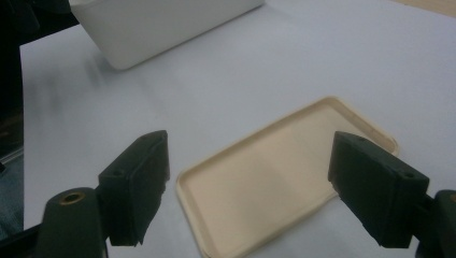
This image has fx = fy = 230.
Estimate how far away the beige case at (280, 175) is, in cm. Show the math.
True span ≈ 17.1 cm
Edge pixels: (191, 226), (373, 124)
Span in the image = √((373 − 191)² + (226 − 124)²) = 209 px
Distance from the camera = focal length × true span ÷ span in the image = 230 × 17.1 ÷ 209 = 18.8 cm
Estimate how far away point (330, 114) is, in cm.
21.9
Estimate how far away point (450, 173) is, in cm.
16.9
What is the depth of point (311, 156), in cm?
19.6
